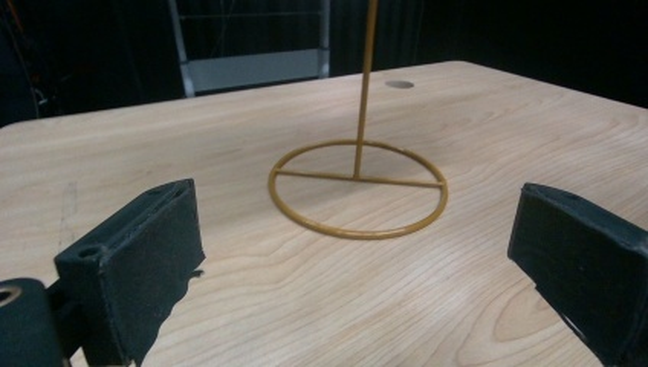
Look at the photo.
- how far away is the surface at x=123, y=260 from the surface at x=242, y=26
A rough figure will do.
- around 1981 mm
- In this photo, does the surface at x=283, y=337 lie less than 90 mm from the point the shot was taken from?
- no
- Which is farther out, the surface at x=132, y=139 or the surface at x=190, y=170?
- the surface at x=132, y=139
- How far does the camera sit from the surface at x=123, y=260? A rough figure will do.
- around 60 mm
